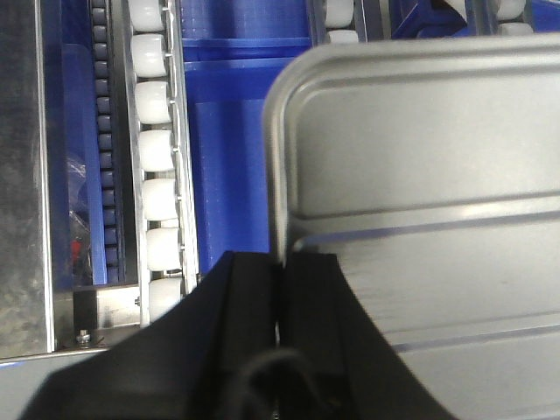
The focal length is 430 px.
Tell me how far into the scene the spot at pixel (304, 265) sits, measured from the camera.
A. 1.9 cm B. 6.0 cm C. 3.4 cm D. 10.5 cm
D. 10.5 cm

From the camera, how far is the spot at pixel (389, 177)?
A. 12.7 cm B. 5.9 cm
A. 12.7 cm

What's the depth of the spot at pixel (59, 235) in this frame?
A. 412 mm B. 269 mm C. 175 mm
B. 269 mm

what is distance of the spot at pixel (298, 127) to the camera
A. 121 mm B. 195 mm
A. 121 mm

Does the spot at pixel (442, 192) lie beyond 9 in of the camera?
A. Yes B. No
B. No

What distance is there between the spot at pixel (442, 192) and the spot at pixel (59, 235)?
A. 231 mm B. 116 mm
A. 231 mm

